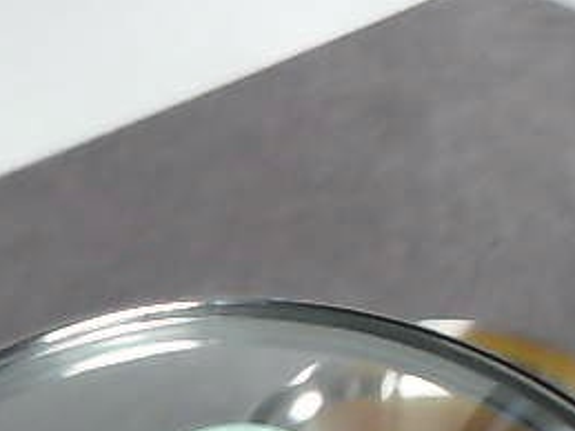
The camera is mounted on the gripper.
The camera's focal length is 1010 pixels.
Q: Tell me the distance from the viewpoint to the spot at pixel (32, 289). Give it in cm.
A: Somewhere near 62.3 cm.
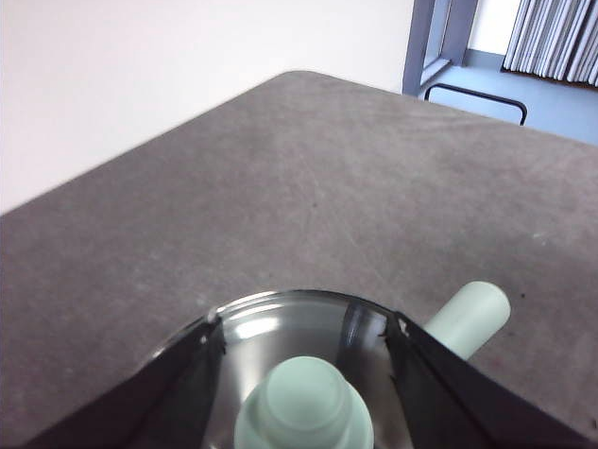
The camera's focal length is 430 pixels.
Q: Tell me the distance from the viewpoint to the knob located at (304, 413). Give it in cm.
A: Somewhere near 14.1 cm.
